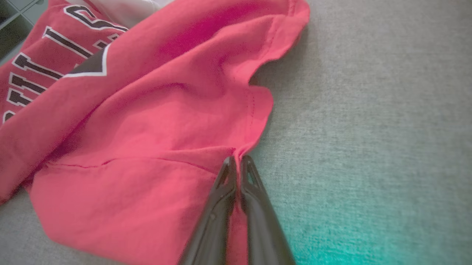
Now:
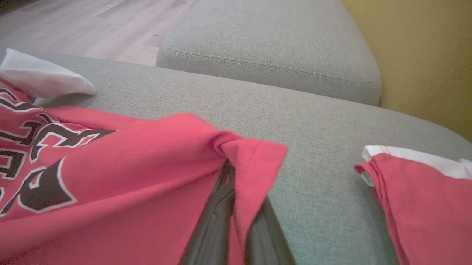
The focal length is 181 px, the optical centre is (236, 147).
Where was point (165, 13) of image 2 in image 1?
out of view
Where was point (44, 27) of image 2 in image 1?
hidden
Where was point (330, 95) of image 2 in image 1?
out of view
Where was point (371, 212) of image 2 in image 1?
out of view
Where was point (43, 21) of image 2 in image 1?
hidden
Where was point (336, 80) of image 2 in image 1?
out of view
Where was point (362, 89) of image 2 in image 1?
out of view
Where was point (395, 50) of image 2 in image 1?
out of view
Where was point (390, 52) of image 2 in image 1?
out of view
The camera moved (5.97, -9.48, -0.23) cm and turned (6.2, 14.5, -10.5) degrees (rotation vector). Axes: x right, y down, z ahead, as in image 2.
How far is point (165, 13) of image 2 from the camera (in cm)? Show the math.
Match in image 1: out of view, so can't triangulate
Depth ≈ 136.4 cm
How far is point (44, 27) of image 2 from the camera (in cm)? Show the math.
Match in image 1: hidden, so can't triangulate
Depth ≈ 114.4 cm
